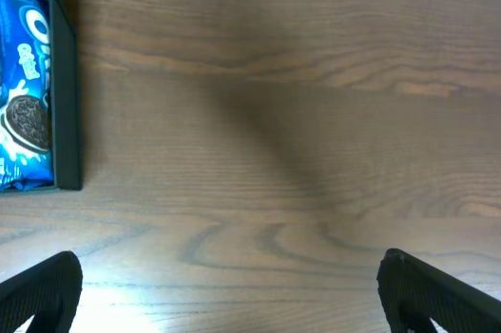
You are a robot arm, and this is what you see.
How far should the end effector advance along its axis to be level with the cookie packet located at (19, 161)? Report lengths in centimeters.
13.7 cm
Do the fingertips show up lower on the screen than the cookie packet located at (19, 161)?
yes
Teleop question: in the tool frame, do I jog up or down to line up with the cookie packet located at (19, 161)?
down
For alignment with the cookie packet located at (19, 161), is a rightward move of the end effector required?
no
